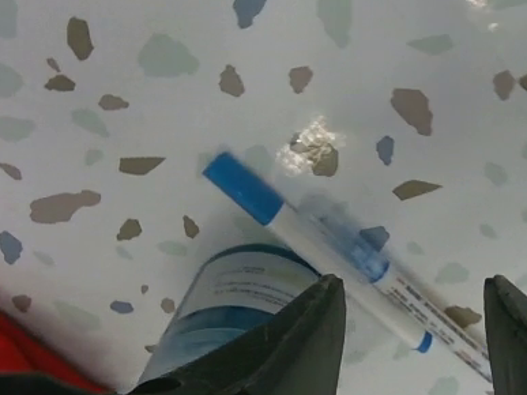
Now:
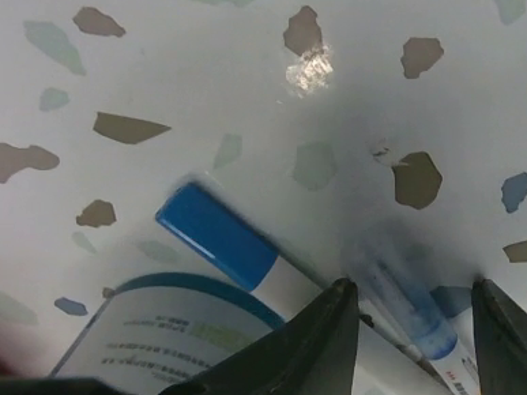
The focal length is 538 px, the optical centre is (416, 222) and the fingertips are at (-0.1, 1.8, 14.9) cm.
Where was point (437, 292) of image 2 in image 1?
[362, 233]
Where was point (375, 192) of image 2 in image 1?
[300, 171]
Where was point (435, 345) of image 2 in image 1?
[371, 269]
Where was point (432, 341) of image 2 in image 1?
[369, 266]
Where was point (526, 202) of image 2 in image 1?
[395, 155]
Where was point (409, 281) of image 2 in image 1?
[342, 229]
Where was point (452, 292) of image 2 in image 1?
[373, 231]
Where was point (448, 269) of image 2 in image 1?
[364, 214]
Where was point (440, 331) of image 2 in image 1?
[373, 258]
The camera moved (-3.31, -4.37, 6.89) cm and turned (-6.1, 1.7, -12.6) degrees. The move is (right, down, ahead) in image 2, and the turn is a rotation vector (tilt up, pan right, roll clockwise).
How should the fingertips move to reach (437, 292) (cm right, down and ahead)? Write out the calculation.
Match in image 1: (362, 233)
Lens distortion: small
With the camera's turn undone = (362, 233) rotated by (6.1, -1.7, 12.6) degrees = (351, 162)
Parallax in y = 162 - 292 = -130 px
Pixels from centre = 162 - 222 = -60 px
Depth = (focal length · move down - pixels from centre · move ahead) / parallax = (538 · (-4.37) - (-60) · 6.89) / (-130) = (-2351.06 - (-413.4)) / (-130) = -1937.66 / (-130) = 14.9 cm
Right of the camera = (x - centre x) · depth / focal length = (437 - 416) · 14.9 / 538 = 0.6 cm
Down from the camera = (y - centre y) · depth / focal length = (292 - 222) · 14.9 / 538 = 1.9 cm
Offset = (right, down, depth) - fingertips = (0.6, 1.9, 14.9) - (-0.1, 1.8, 14.9) = (0.7, 0.1, 0.0) cm
Is that point where the fingertips would close? yes
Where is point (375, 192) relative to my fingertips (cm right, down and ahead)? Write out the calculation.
Match in image 1: (300, 171)
Lens distortion: small
With the camera's turn undone = (300, 171) rotated by (6.1, -1.7, 12.6) degrees = (302, 86)
Parallax in y = 86 - 192 = -106 px
Pixels from centre = 86 - 222 = -136 px
Depth = (focal length · move down - pixels from centre · move ahead) / parallax = (538 · (-4.37) - (-136) · 6.89) / (-106) = (-2351.06 - (-937.04)) / (-106) = -1414.02 / (-106) = 13.3 cm
Right of the camera = (x - centre x) · depth / focal length = (375 - 416) · 13.3 / 538 = -1.0 cm
Down from the camera = (y - centre y) · depth / focal length = (192 - 222) · 13.3 / 538 = -0.7 cm
Offset = (right, down, depth) - fingertips = (-1.0, -0.7, 13.3) - (-0.1, 1.8, 14.9) = (-0.9, -2.5, -1.6) cm
Is that point where the fingertips would close? no
